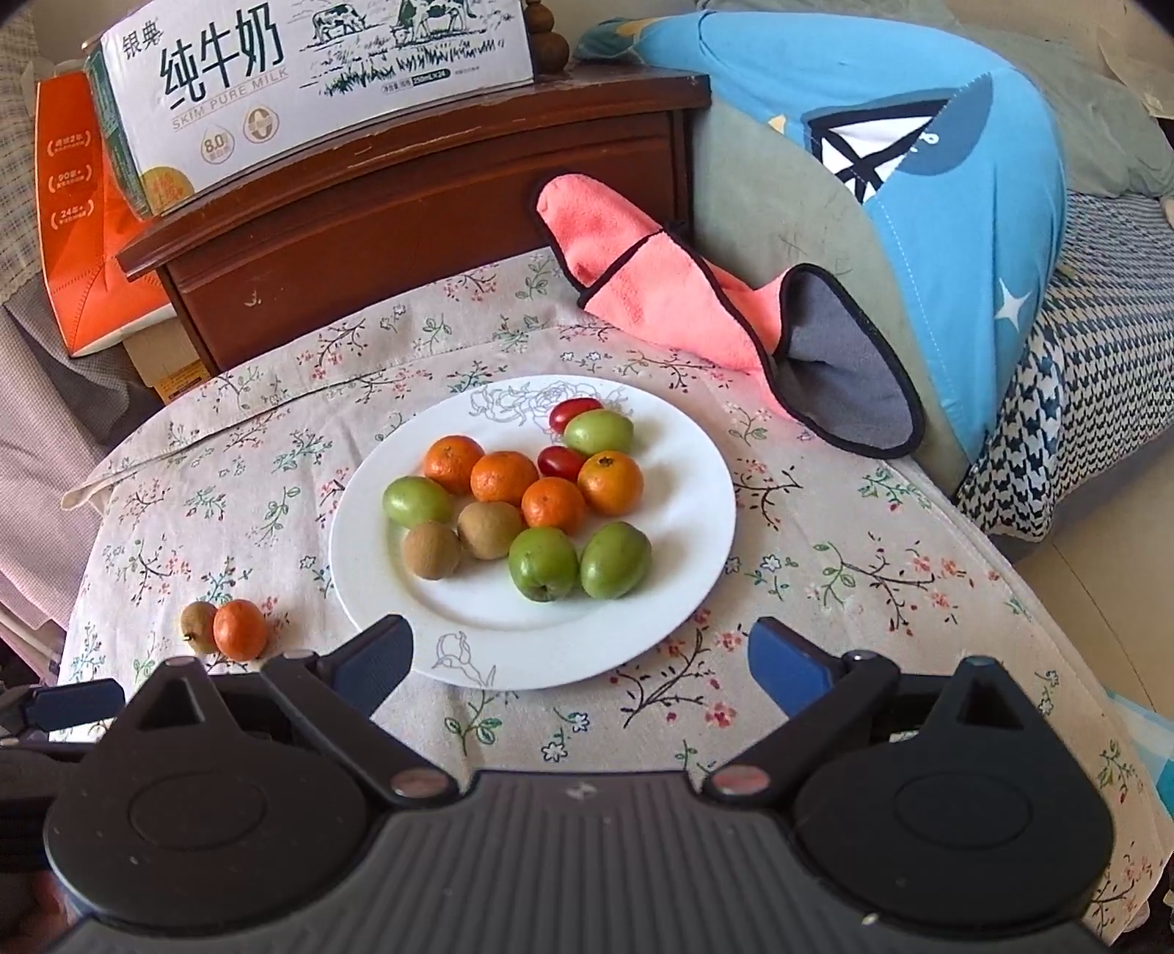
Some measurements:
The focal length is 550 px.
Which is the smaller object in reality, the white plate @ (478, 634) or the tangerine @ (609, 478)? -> tangerine
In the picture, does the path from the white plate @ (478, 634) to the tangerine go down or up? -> up
